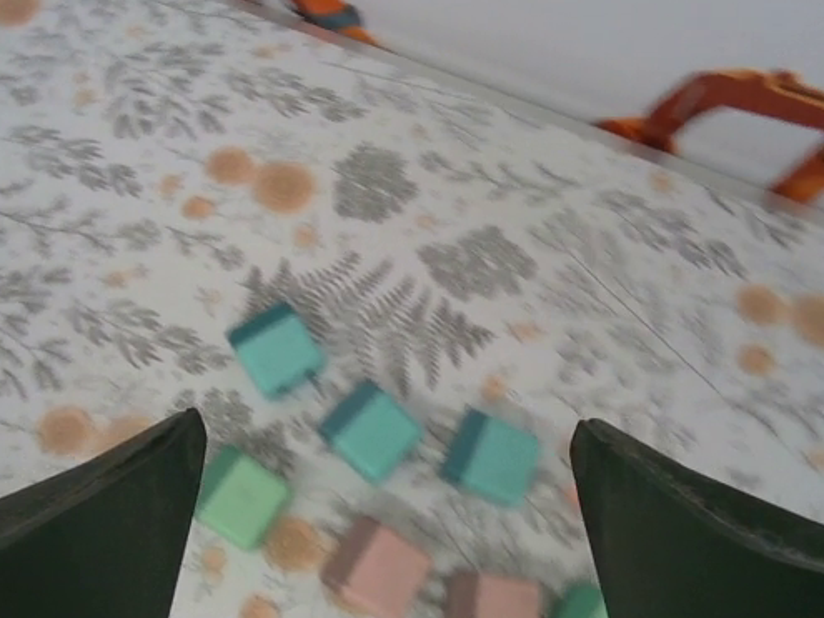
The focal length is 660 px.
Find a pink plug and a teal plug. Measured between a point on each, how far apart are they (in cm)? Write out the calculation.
Pink plug: pixel (383, 567), depth: about 33.2 cm
Teal plug: pixel (370, 432), depth: about 35.5 cm
Difference in the image plane: about 6.6 cm
Depth difference = 35.5 - 33.2 = 2.3 cm
Straight-line distance = sqrt(difference in the image plane^2 + depth difference^2) = sqrt(6.6^2 + 2.3^2) = 7.0 cm
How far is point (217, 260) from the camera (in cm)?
41.9
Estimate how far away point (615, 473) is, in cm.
12.1
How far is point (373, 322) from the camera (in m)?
0.41
